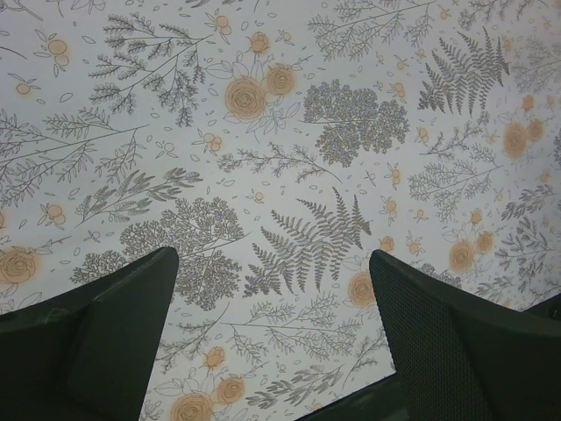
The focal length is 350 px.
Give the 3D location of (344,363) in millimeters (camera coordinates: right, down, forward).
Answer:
(79, 167, 381)

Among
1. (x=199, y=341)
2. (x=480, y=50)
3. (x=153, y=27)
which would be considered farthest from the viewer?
(x=480, y=50)

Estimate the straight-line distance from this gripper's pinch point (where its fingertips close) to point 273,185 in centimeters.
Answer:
19.5

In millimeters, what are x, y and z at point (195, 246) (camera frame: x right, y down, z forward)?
(-72, 31, 317)

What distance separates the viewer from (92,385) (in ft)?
0.272

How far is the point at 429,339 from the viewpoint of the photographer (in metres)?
0.091

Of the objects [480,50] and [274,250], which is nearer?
[274,250]

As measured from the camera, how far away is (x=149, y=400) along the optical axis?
312 millimetres

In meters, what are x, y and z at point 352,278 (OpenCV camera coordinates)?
(0.087, 0.071, 0.377)

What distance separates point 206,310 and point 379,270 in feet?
0.747

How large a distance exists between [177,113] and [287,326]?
0.233 m

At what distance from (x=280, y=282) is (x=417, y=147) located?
22.1cm

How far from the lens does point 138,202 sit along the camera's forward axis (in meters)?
0.298

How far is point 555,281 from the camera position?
0.494m

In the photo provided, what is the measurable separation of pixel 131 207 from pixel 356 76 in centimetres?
26.1

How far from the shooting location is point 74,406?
0.252 feet

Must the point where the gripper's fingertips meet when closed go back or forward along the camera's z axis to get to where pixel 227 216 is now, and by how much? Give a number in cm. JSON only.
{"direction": "forward", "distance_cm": 17.6}

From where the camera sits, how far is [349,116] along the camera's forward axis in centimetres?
36.2

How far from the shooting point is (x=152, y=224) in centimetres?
30.4

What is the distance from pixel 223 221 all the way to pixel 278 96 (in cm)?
13.2

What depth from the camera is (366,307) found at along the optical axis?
38.6 cm

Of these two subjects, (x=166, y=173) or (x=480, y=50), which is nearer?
(x=166, y=173)

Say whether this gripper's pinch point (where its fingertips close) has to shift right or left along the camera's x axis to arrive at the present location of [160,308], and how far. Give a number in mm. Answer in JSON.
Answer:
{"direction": "left", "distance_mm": 42}

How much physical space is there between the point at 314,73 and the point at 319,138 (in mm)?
65

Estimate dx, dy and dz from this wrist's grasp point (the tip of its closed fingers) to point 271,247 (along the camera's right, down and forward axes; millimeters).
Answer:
(-1, 16, 193)

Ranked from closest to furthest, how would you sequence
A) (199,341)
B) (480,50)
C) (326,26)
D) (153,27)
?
(153,27)
(199,341)
(326,26)
(480,50)
